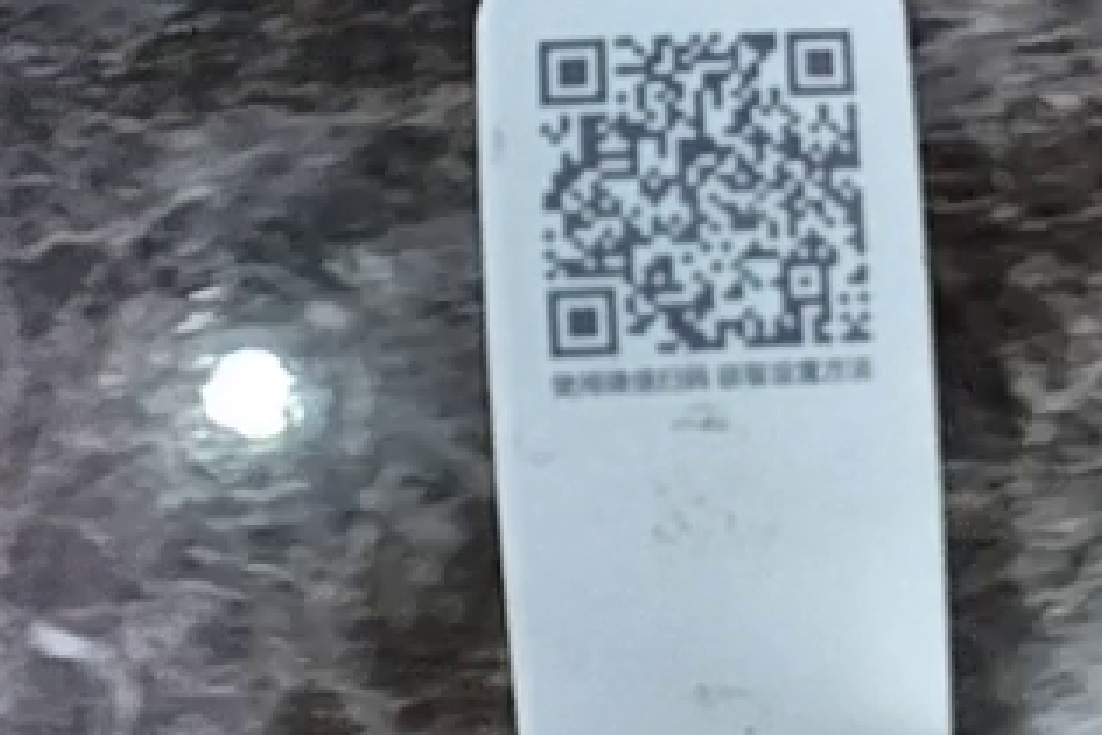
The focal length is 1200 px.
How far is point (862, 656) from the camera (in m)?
0.091
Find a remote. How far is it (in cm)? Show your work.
Position in the image: (715, 516)
Opposite edges: (500, 517), (943, 488)
Size in pixels = √((943 - 500)² + (517 - 488)²) = 444 px
Real size ≈ 3.5 cm
Distance = focal length · real size / size in pixels = 1200 · 3.5 / 444 = 9.5 cm
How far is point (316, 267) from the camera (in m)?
0.117
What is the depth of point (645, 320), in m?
0.094
